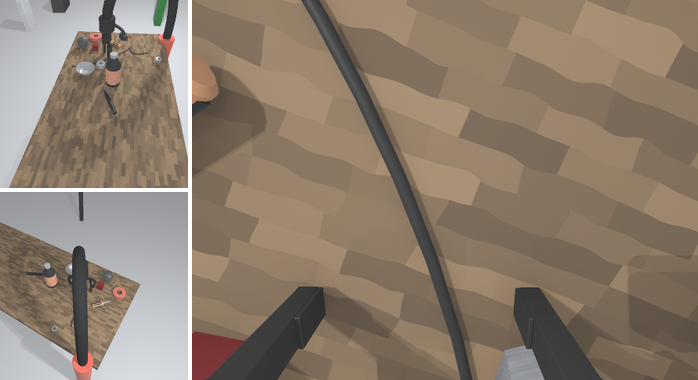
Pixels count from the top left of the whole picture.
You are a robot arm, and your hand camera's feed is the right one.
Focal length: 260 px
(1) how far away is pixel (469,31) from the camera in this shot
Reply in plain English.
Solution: The camera is 9.6 cm from pixel (469,31).
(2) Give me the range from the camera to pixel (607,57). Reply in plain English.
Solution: Roughly 9.7 cm.
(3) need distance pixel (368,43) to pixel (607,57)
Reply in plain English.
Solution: Estimated: 8.9 cm.
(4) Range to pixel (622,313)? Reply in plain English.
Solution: Maybe 12.1 cm.
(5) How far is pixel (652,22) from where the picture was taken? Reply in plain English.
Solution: I'd say 9.4 cm.
